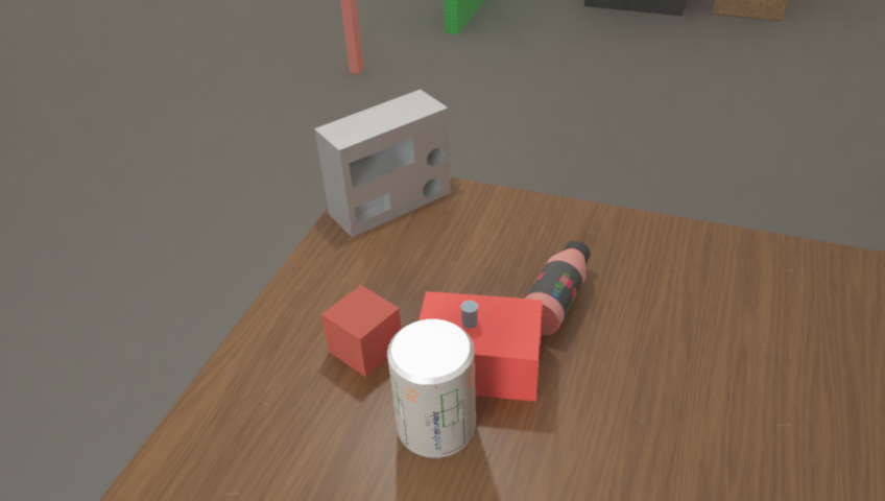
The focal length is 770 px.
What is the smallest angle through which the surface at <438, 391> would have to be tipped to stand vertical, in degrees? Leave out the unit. 0
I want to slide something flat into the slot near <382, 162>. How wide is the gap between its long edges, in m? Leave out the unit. 0.04
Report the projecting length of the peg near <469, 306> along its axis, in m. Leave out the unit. 0.02
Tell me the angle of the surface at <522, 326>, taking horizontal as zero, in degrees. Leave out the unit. 0
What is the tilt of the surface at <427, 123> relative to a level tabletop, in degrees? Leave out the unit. 90
